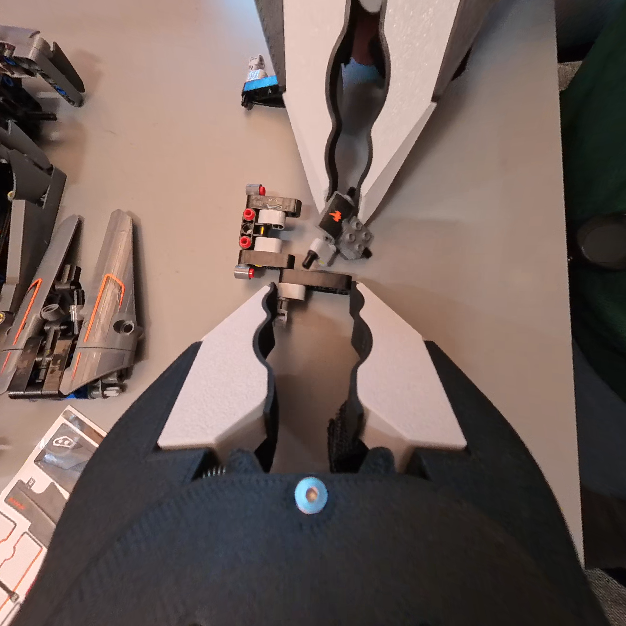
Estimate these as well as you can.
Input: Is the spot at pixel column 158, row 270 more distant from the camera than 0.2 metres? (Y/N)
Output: N
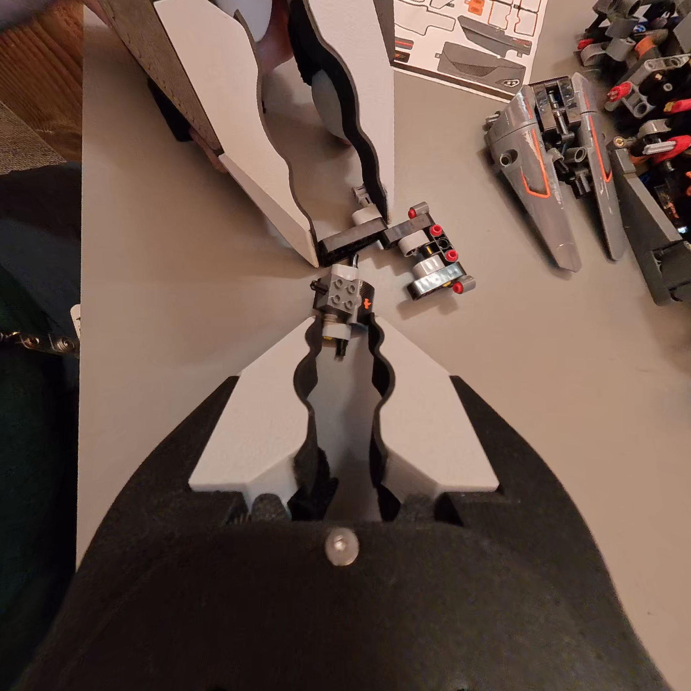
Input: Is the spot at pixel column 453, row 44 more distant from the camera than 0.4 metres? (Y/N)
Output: N
